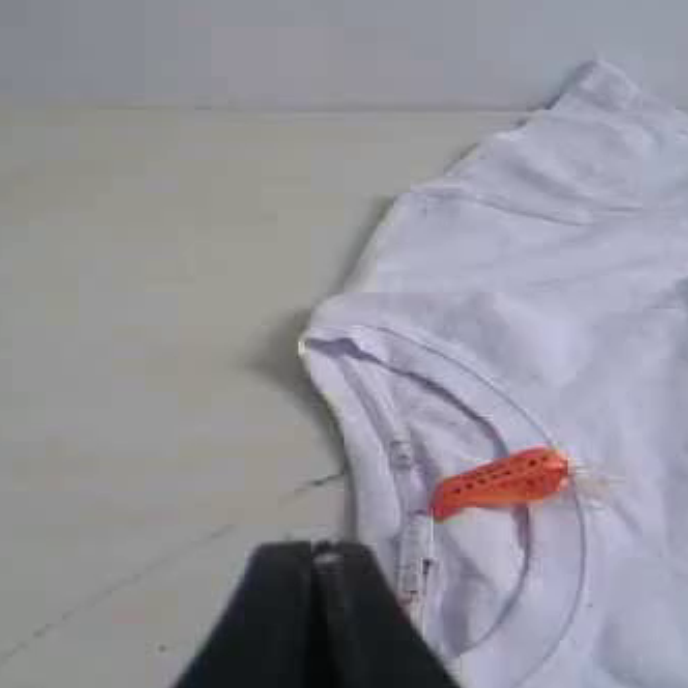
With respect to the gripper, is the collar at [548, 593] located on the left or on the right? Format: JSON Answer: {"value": "right"}
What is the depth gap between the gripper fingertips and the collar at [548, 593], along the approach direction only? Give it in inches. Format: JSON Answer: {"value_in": 7.3}
